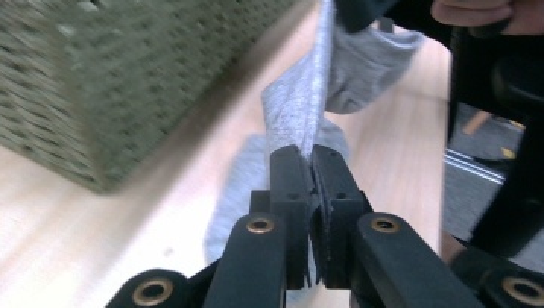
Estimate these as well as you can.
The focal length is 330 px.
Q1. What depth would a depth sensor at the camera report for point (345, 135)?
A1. 0.27 m

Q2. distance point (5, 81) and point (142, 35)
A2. 0.07 m

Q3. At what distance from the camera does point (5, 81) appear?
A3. 0.15 m

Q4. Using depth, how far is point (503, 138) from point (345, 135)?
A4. 1.51 m

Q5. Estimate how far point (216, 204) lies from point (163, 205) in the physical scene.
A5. 0.03 m

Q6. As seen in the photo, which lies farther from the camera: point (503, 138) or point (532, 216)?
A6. Point (503, 138)

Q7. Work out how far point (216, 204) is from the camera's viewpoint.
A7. 0.21 m

